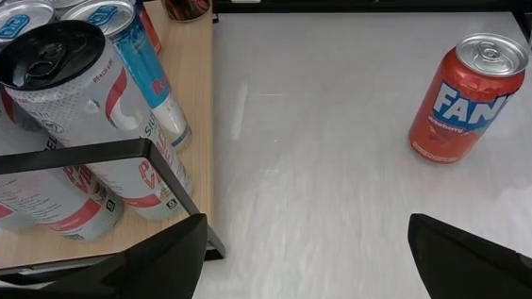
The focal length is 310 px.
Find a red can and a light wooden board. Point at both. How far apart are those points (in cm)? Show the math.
Red can: at (478, 76), depth ≈ 24.2 cm
Light wooden board: at (36, 246), depth ≈ 26.2 cm
Difference across the image ≈ 39.6 cm
Depth difference = 26.2 - 24.2 = 2.0 cm
Distance = √(difference across the image² + depth difference²) = √(39.6² + 2.0²) = 39.7 cm
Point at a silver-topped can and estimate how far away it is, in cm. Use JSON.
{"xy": [24, 14], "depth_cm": 21.4}
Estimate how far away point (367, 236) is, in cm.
29.7
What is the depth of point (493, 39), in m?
0.26
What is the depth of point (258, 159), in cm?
35.1
